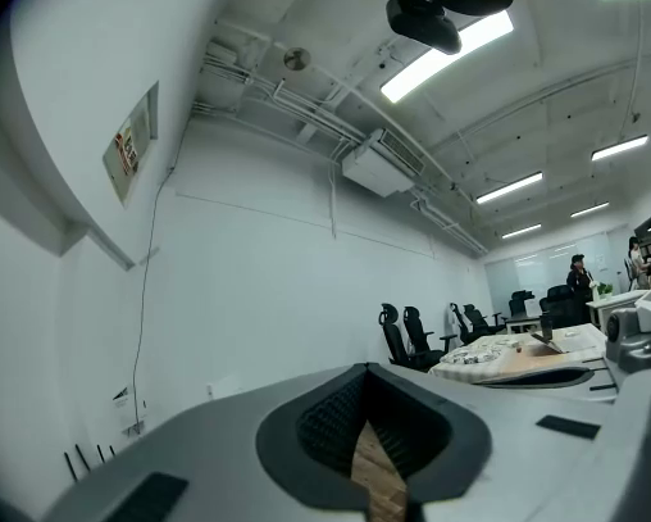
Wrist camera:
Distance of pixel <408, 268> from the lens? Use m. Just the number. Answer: 2.772
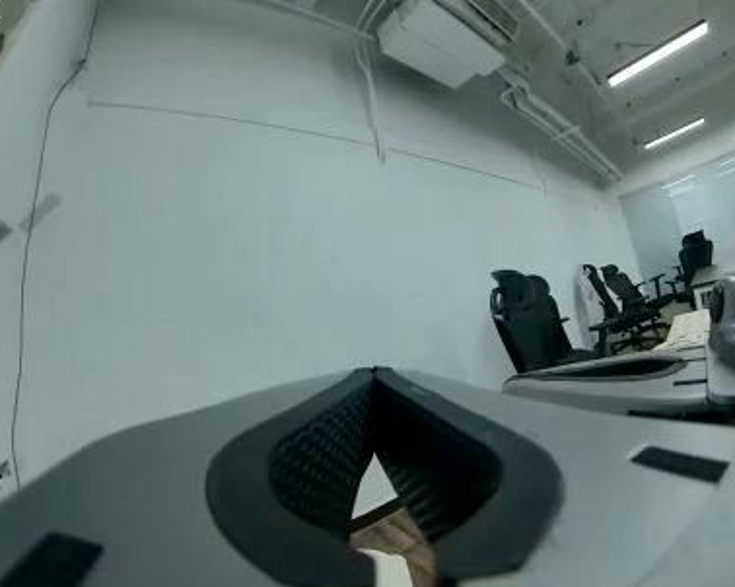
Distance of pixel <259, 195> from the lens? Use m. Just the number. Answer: 1.209
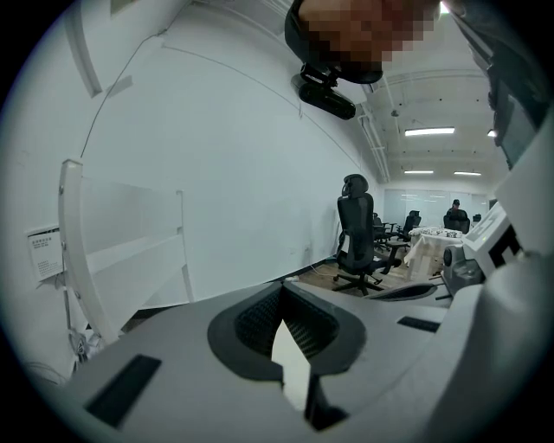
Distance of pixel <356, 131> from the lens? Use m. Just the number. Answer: 2.553
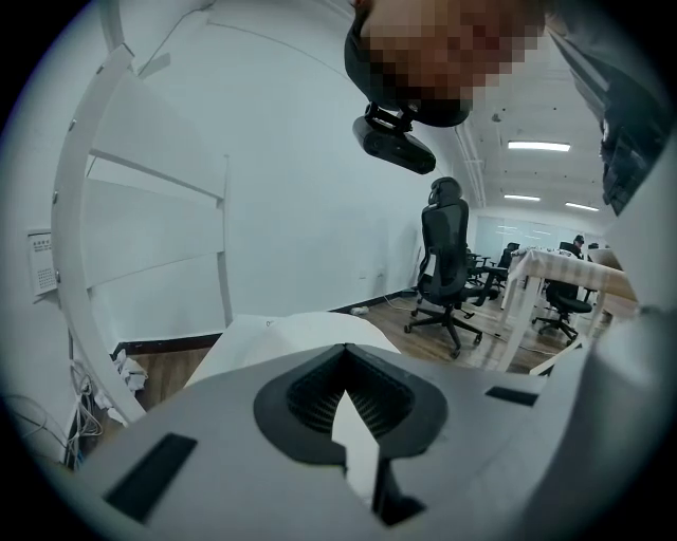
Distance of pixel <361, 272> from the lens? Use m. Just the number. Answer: 1.366
